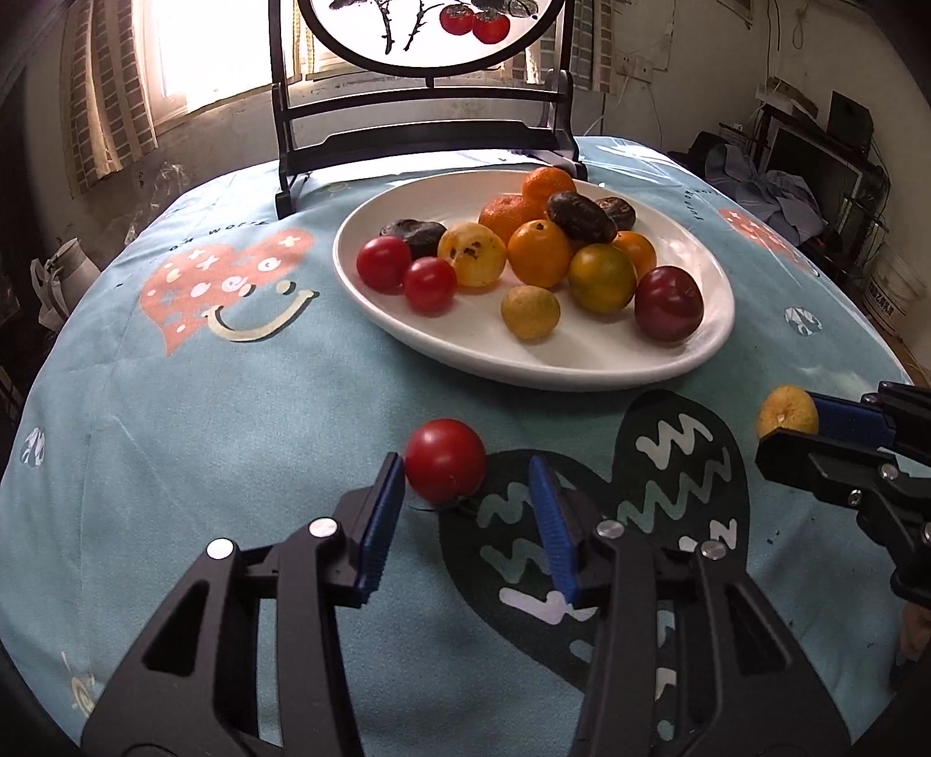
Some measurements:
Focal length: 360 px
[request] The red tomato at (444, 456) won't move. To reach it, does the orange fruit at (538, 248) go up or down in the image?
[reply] down
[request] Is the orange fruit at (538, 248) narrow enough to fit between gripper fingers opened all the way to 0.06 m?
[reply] yes
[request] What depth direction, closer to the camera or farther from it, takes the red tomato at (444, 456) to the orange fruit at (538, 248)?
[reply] farther
